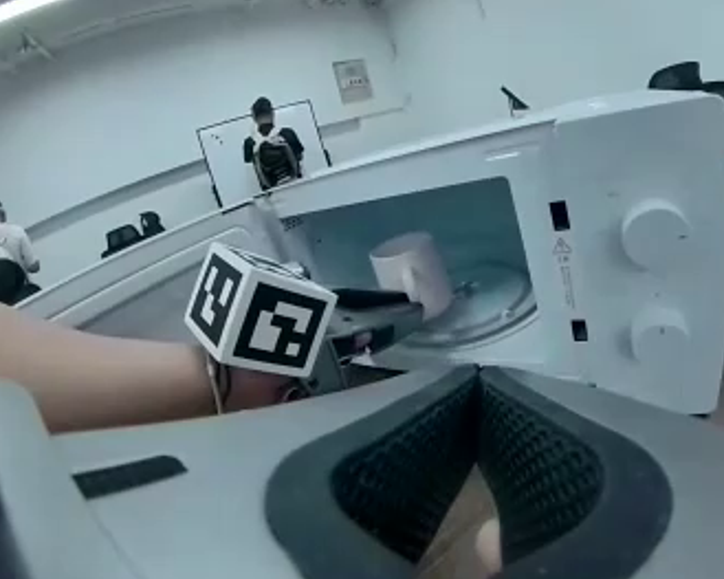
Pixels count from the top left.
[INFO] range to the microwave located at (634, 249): 13.2 cm
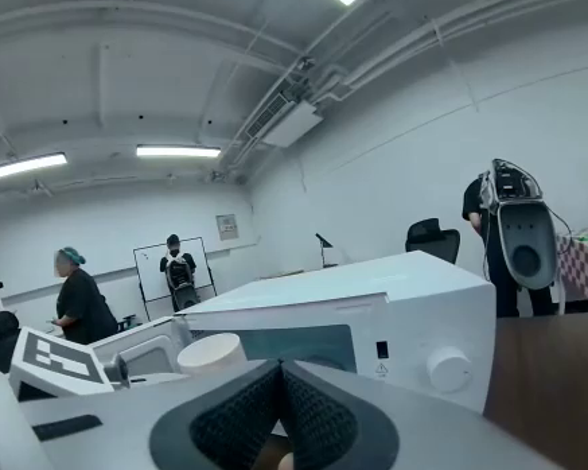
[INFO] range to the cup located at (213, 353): 20.0 cm
